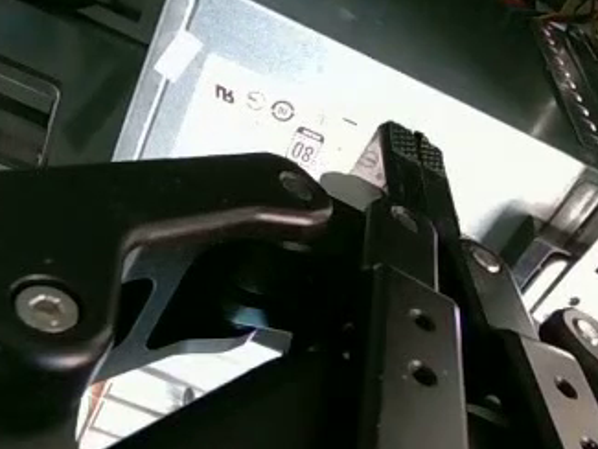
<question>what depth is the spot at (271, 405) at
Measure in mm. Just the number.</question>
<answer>81</answer>
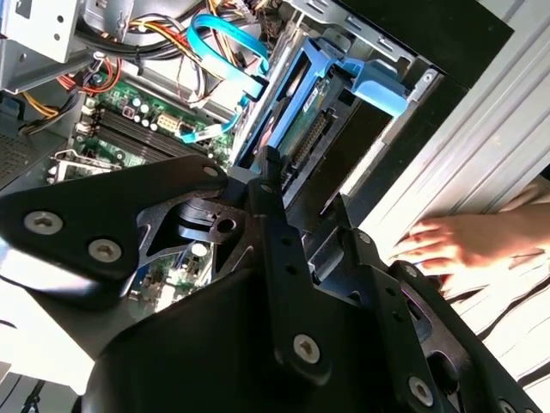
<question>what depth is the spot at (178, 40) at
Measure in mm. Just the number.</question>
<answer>270</answer>
